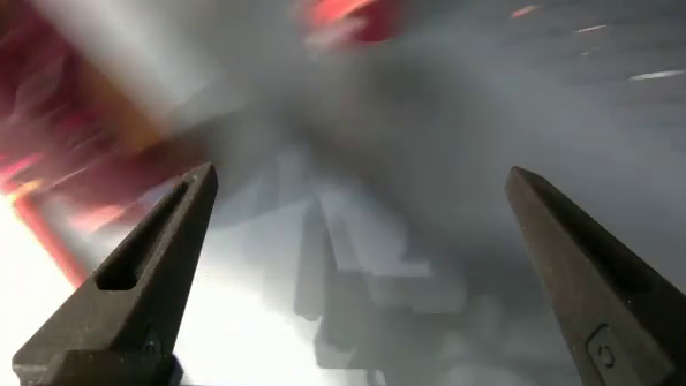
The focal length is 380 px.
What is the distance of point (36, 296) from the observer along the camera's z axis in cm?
22.3

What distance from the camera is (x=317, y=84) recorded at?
0.947 ft

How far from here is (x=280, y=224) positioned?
24.3cm

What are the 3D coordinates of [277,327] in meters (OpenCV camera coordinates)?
(-0.038, 0.078, 0.218)

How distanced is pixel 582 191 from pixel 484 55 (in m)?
0.118

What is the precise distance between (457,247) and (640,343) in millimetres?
171

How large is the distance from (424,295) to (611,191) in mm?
147

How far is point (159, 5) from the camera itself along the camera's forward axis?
0.327 meters

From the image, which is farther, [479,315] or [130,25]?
[130,25]

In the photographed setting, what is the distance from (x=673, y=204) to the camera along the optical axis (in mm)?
246

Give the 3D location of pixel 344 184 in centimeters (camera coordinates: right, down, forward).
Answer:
(0.1, -0.5, 25.5)

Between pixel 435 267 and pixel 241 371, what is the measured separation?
0.127 meters

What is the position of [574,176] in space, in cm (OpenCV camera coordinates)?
(15.8, -1.1, 25.7)

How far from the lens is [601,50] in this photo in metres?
0.252

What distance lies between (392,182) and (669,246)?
0.178m

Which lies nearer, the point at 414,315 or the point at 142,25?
the point at 414,315

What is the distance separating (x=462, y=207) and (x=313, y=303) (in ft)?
0.376

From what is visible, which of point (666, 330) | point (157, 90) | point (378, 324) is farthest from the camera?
point (157, 90)

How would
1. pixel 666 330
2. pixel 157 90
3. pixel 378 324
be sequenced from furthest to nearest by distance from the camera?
pixel 157 90 > pixel 378 324 > pixel 666 330

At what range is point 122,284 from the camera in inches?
3.17

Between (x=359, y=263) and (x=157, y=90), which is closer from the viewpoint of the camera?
(x=359, y=263)

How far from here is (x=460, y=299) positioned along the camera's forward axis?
8.89 inches

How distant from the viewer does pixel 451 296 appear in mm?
226
